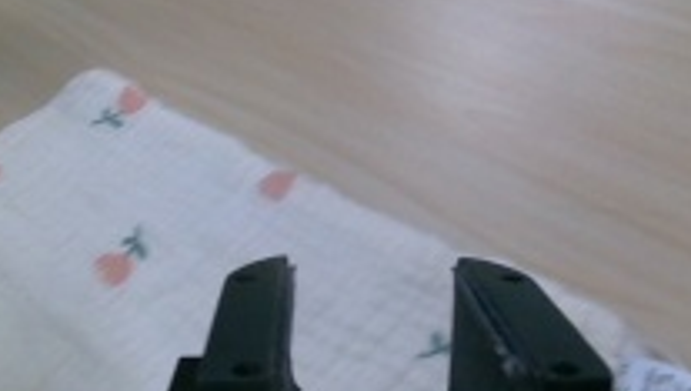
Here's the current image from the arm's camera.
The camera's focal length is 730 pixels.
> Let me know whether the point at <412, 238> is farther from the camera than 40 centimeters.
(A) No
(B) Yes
A
